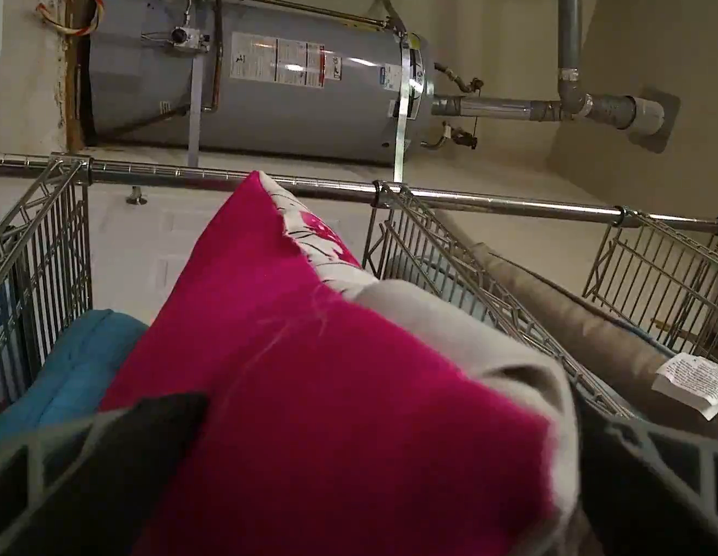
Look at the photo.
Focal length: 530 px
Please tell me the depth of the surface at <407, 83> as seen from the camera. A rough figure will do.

around 7 feet

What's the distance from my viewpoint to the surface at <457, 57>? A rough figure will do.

around 9 feet

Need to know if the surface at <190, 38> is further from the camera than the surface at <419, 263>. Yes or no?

yes

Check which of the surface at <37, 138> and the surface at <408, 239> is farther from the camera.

the surface at <37, 138>

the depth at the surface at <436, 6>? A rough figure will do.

around 8 feet

